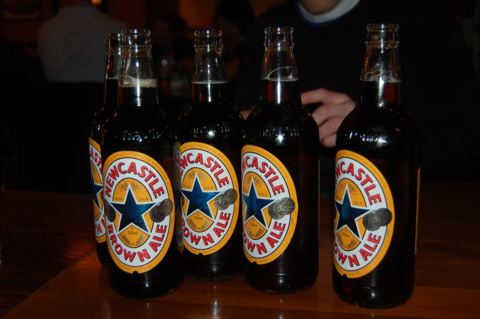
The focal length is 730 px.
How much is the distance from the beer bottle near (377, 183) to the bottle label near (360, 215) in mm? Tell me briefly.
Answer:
Around 32 millimeters, point to point.
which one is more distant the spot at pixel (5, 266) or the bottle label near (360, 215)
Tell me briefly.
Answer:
My answer is the spot at pixel (5, 266).
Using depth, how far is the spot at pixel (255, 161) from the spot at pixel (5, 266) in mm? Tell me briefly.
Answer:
Roughly 303 millimeters in a straight line.
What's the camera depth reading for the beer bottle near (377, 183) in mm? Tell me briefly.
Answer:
It's about 643 millimeters away.
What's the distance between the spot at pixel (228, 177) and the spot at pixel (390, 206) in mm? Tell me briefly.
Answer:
approx 157 millimeters
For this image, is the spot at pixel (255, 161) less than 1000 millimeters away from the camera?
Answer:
Yes
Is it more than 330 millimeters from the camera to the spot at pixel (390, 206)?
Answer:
Yes
